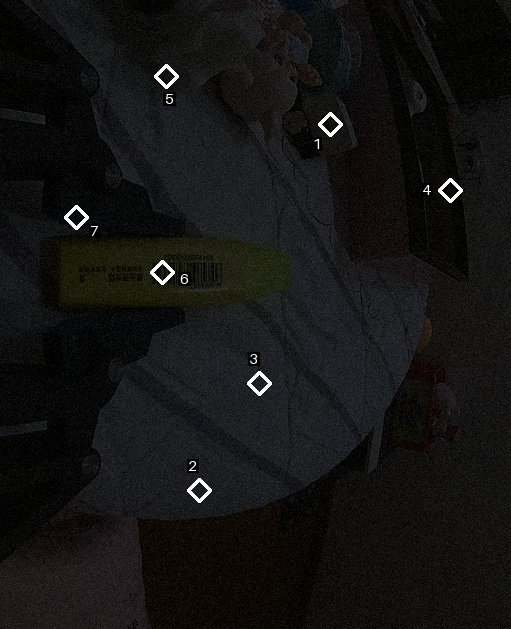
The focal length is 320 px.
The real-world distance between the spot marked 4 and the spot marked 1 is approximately 29.1 centimetres.
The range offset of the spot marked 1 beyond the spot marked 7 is 10.1 centimetres.
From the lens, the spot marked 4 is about 35.6 centimetres away.
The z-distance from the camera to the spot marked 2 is 13.2 centimetres.
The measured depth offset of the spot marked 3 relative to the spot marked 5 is 4.6 centimetres.
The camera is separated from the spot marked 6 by 10.3 centimetres.
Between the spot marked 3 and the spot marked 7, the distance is 11.4 centimetres.
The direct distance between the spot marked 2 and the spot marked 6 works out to 10.0 centimetres.
